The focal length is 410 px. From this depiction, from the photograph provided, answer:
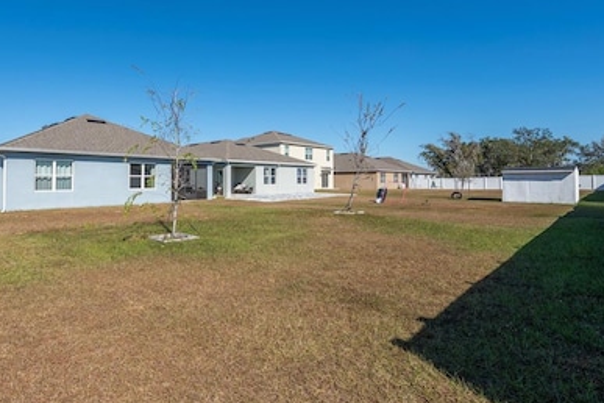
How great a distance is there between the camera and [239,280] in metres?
6.36

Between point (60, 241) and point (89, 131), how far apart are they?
42.3 ft

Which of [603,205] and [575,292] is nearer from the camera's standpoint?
[575,292]

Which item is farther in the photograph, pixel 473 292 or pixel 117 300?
pixel 473 292

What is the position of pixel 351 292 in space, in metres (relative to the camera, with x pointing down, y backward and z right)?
(1.29, -5.99, 0.64)

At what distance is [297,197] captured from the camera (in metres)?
29.2

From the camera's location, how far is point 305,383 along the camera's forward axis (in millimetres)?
3285

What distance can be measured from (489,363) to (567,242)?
8157mm

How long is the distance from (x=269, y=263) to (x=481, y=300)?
11.2ft

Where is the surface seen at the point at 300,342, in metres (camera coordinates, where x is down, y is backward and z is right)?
(1.39, -4.08, -0.04)

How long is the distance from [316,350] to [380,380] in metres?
0.70

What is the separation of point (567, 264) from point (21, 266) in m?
9.54

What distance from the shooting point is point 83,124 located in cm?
2069

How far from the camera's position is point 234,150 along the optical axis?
2887 centimetres

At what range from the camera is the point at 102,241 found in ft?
30.2

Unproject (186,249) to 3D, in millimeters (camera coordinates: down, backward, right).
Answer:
(1052, -8722, -2553)

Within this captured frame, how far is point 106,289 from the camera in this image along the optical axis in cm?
547

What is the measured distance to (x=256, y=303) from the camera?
5235 millimetres

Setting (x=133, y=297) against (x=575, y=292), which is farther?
(x=575, y=292)

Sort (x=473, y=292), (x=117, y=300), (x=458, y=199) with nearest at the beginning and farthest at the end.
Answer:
(x=117, y=300), (x=473, y=292), (x=458, y=199)

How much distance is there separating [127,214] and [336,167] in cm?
4569

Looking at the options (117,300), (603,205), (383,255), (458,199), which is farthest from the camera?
(458,199)

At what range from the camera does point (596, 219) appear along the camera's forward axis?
1677 cm
